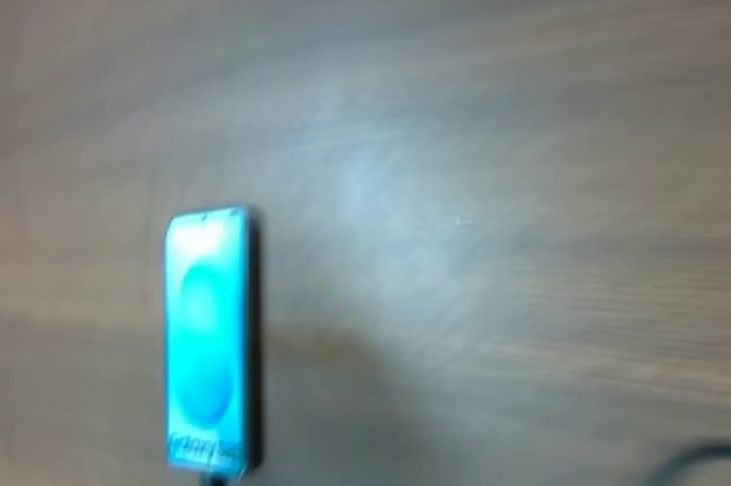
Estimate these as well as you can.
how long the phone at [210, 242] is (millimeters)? 147 mm end to end.
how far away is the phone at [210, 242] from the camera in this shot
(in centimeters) Looks like 36.4 cm.
